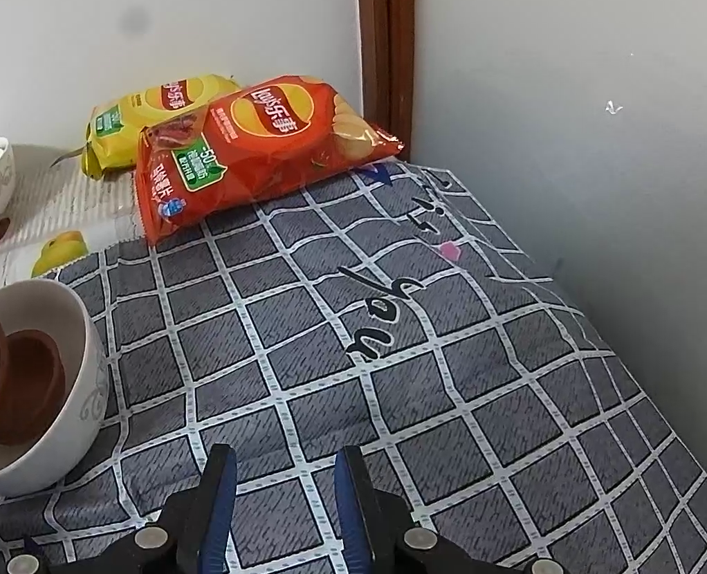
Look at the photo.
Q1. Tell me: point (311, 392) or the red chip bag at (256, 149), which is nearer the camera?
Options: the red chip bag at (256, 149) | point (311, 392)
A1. point (311, 392)

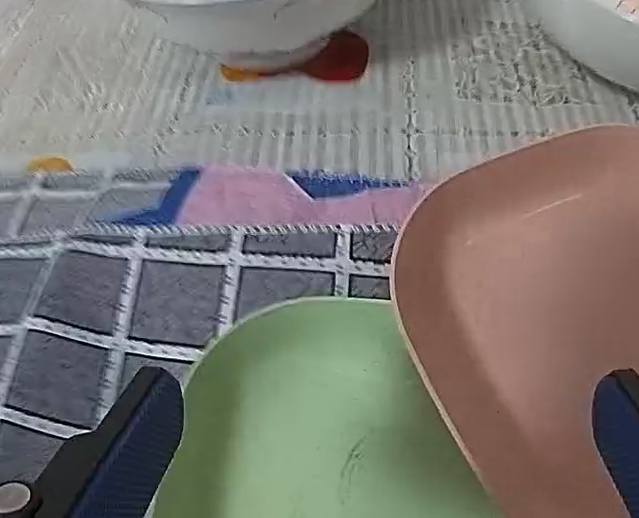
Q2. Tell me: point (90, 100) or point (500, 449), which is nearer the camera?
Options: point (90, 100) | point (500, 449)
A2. point (500, 449)

